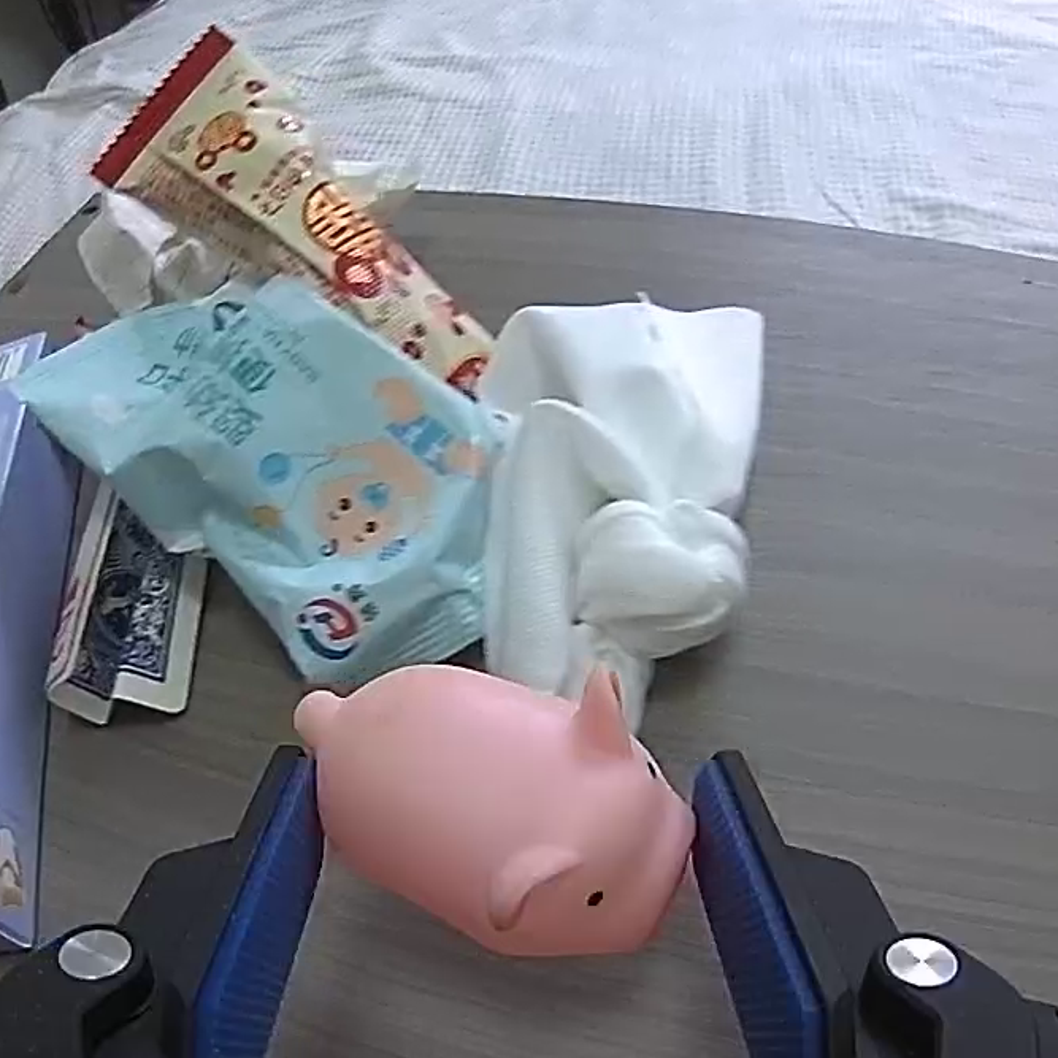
Prompt: If I drag the red-and-cream snack wrapper located at 211,149 straight toward the pink pig toy located at 503,808, which way does it move in the image, left or right?
a) right
b) left
Response: a

Prompt: Tap the red-and-cream snack wrapper located at 211,149 on its left side, camera view. Does the red-and-cream snack wrapper located at 211,149 end up farther or closer, relative to the pink pig toy located at 503,808?
a) closer
b) farther
Response: a

Prompt: Sweeping your gaze down the frame from its upper edge, which would you notice first, the pink pig toy located at 503,808 or the red-and-cream snack wrapper located at 211,149?
a) the red-and-cream snack wrapper
b) the pink pig toy
Response: a

